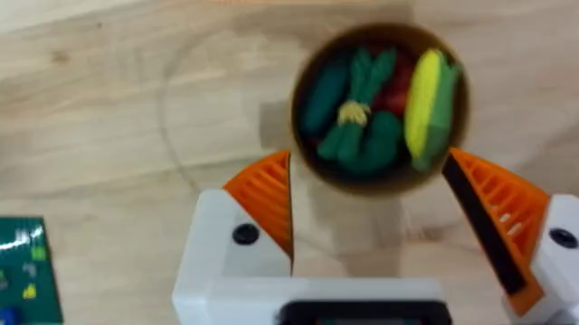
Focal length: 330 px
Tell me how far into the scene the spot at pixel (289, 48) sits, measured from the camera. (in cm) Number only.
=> 33.8
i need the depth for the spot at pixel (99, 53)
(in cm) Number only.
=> 35.4
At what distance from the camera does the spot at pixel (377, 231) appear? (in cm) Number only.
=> 35.5
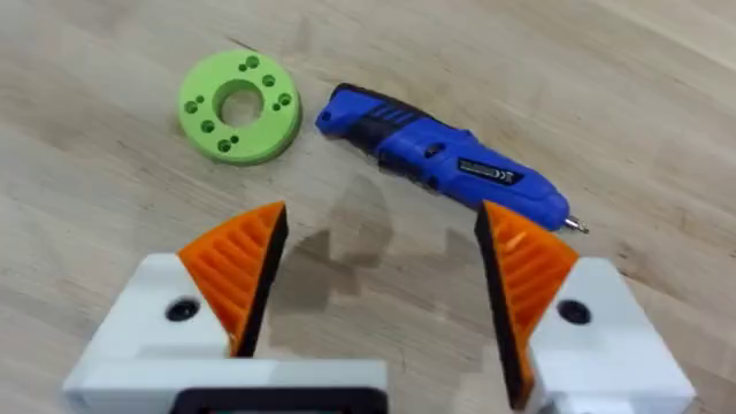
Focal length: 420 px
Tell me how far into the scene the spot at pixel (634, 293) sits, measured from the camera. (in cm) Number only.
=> 34.3
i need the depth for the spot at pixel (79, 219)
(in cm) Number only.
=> 30.4
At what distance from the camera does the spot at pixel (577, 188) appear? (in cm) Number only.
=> 33.3
